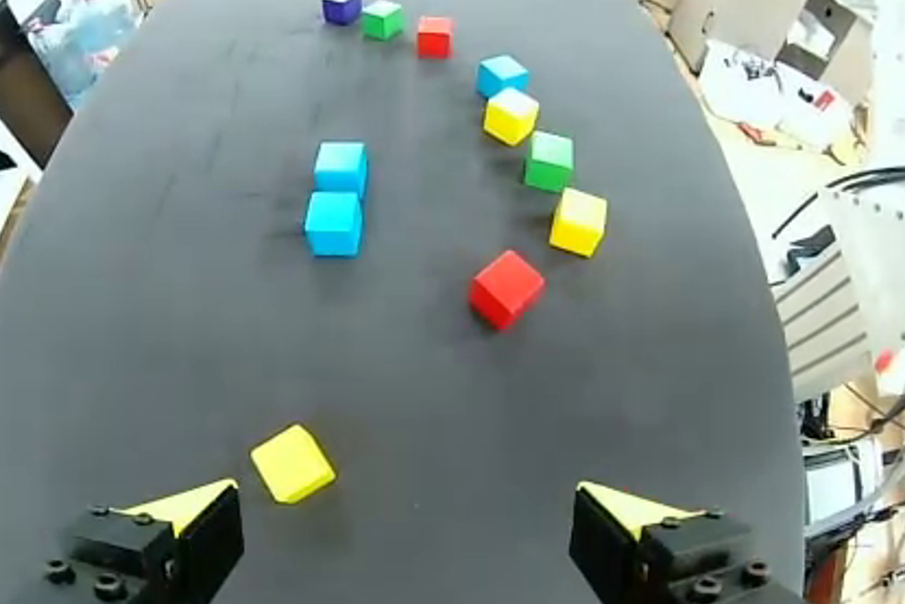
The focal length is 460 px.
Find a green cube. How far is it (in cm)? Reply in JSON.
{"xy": [550, 153], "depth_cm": 29.8}
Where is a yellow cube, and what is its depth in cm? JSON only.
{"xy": [293, 465], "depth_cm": 22.1}
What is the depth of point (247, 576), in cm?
22.2
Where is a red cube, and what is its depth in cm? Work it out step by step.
Location: (507, 284)
Edge pixels: (484, 268), (524, 308)
Apparent size = sqrt((524 - 484)^2 + (308 - 268)^2) = 57 px
True size ≈ 3.3 cm
Distance from the camera = focal length * true size / apparent size = 460 * 3.3 / 57 = 26.6 cm
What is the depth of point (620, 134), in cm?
34.8
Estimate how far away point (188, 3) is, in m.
0.47
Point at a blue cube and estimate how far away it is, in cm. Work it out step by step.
Location: (332, 212)
Edge pixels: (334, 192), (334, 256)
Apparent size = 256 - 192 = 64 px
True size ≈ 4.1 cm
Distance from the camera = focal length * true size / apparent size = 460 * 4.1 / 64 = 29.5 cm
